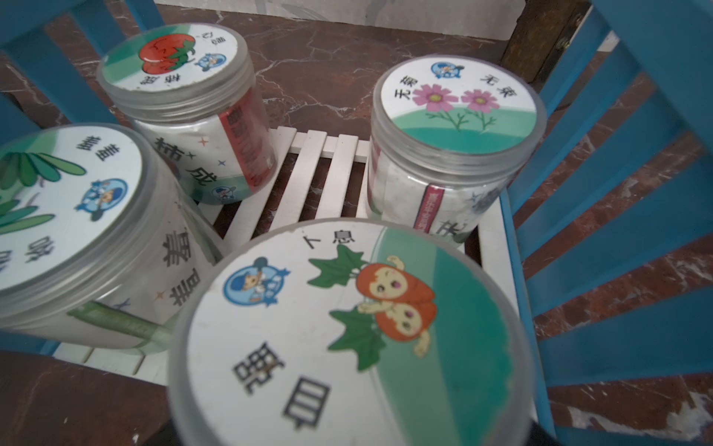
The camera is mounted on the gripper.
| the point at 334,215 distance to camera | 7.7 inches. |
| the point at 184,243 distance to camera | 4.8 inches. |
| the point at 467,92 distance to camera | 5.1 inches. |
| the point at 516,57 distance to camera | 12.1 inches. |
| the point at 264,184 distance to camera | 8.2 inches. |
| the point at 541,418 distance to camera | 5.0 inches. |
